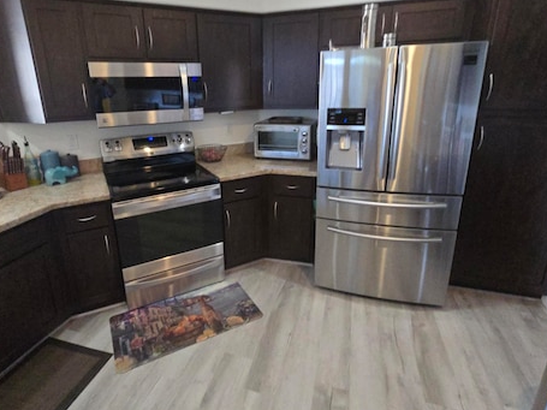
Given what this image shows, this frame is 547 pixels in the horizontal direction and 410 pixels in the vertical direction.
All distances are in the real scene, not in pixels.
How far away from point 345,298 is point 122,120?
2.13 meters

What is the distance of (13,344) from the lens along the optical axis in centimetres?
181

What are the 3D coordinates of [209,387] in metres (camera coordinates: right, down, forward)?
(-0.36, 1.00, 1.83)

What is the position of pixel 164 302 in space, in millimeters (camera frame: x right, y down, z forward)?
(-841, 733, 2456)

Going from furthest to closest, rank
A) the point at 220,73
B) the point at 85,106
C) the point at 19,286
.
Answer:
1. the point at 220,73
2. the point at 85,106
3. the point at 19,286

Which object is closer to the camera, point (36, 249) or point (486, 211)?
point (36, 249)

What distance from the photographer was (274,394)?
1.80 meters

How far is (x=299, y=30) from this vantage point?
2.62 metres

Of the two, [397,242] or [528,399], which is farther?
[397,242]

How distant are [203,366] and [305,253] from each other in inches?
49.9

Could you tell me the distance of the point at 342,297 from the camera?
2.59 meters

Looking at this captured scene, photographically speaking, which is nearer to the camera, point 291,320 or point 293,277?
point 291,320

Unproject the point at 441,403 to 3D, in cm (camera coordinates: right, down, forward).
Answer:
(85, 101, 179)

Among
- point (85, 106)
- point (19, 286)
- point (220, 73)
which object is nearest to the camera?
point (19, 286)

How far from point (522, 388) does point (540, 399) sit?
535mm

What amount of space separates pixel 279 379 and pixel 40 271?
156cm

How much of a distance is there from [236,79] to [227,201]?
1055mm

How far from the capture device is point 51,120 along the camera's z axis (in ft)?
6.63

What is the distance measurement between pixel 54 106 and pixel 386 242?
245 centimetres

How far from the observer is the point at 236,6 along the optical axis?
252cm

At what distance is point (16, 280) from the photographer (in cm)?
176

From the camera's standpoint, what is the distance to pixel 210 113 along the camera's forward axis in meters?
2.90

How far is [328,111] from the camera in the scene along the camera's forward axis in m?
2.15
